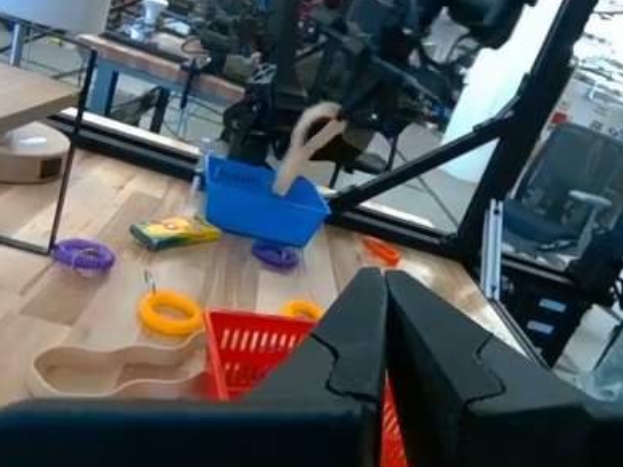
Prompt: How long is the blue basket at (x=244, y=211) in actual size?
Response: 14.0 centimetres

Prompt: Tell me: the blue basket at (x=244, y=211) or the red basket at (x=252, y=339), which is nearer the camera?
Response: the red basket

